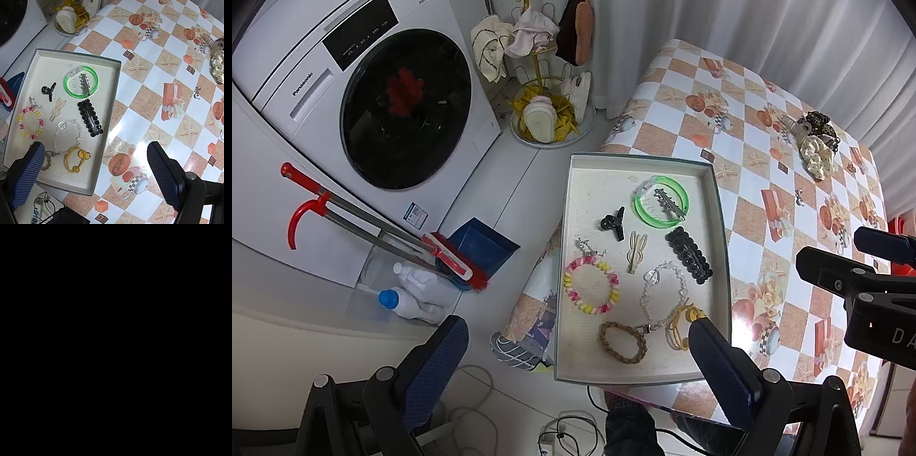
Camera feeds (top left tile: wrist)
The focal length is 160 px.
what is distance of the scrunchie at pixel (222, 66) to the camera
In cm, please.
35.3
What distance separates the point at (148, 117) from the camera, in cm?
35.1
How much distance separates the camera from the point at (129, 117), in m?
0.349
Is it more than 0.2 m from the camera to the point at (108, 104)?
yes
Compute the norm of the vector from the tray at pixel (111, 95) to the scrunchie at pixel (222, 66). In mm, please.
333
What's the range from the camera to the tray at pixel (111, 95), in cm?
35.2
